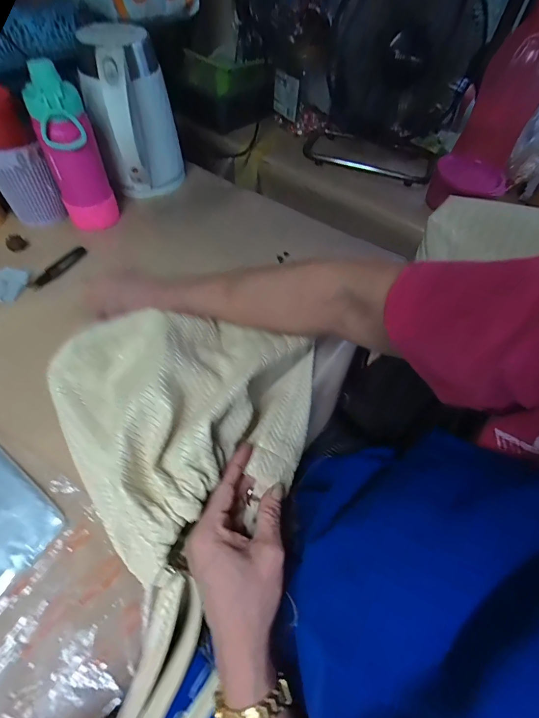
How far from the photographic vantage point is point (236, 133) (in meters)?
0.86

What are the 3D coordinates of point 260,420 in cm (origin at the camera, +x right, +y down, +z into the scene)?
(-0.9, 6.1, 35.8)

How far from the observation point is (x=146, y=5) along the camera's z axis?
61.6 centimetres

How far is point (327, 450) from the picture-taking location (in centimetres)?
47.9

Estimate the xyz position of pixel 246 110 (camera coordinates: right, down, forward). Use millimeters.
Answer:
(-54, -590, 844)

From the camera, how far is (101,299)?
1.393 feet

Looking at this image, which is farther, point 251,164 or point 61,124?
point 251,164

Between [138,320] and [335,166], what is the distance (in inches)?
25.55

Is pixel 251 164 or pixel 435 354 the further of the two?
pixel 251 164

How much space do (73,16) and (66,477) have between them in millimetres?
697

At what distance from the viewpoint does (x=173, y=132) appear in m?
0.63

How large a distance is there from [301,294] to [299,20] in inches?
28.59

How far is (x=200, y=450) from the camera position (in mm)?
273

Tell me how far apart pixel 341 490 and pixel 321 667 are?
159 mm

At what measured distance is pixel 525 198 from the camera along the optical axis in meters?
0.75

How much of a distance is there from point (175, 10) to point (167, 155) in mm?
283

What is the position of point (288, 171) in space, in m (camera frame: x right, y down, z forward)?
(0.043, -0.415, 0.786)

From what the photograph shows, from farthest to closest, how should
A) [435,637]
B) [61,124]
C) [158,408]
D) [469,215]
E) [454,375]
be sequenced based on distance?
1. [469,215]
2. [61,124]
3. [158,408]
4. [454,375]
5. [435,637]

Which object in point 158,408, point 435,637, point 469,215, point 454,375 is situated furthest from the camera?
point 469,215

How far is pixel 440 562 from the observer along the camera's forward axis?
0.20m

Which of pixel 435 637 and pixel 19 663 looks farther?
pixel 19 663

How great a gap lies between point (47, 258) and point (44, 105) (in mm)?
197

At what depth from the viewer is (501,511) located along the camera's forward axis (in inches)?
7.52
